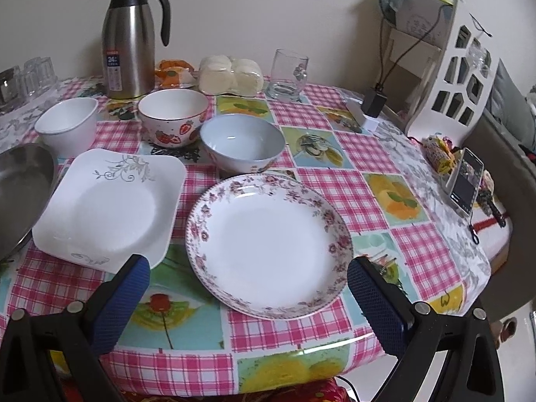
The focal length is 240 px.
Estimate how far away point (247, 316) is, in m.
0.198
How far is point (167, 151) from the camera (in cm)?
35.2
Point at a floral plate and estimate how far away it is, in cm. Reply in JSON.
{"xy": [112, 208], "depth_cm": 25.2}
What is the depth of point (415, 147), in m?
0.524
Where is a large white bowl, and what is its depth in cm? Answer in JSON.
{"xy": [241, 143], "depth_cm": 35.4}
